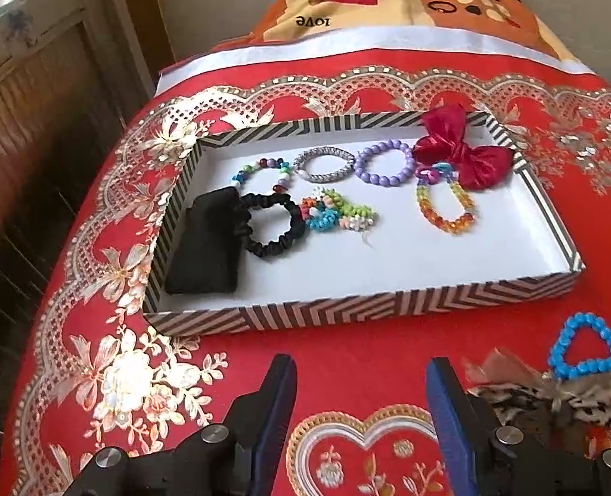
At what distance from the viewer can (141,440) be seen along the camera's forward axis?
222mm

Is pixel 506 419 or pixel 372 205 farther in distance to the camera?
pixel 372 205

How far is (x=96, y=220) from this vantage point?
0.390 meters

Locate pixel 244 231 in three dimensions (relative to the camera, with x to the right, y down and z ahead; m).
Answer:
(-0.051, -0.014, 0.306)

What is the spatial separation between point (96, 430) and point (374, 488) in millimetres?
214

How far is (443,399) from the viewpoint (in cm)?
8.8

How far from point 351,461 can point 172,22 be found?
3.040 ft

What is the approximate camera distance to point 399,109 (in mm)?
424

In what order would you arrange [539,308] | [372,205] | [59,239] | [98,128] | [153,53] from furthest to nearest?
1. [153,53]
2. [98,128]
3. [59,239]
4. [372,205]
5. [539,308]

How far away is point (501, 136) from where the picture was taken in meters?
0.331

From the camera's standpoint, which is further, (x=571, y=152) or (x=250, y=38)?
(x=250, y=38)

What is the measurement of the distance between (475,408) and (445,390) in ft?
0.037

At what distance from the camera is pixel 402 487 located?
0.588 feet

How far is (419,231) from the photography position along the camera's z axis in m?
0.301

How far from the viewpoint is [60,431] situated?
0.231 meters

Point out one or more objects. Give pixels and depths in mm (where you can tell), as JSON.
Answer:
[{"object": "patterned blanket", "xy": [394, 3], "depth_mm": 479}, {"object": "blue bead bracelet", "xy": [558, 352]}, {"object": "leopard-print bow", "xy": [591, 405], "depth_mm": 167}, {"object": "black pouch", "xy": [203, 248], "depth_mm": 278}, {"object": "black scrunchie", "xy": [254, 242], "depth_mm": 299}, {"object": "red bow", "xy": [459, 152], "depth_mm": 332}]

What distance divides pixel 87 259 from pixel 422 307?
339 millimetres

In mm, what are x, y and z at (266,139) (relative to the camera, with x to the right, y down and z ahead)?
(-45, -119, 393)
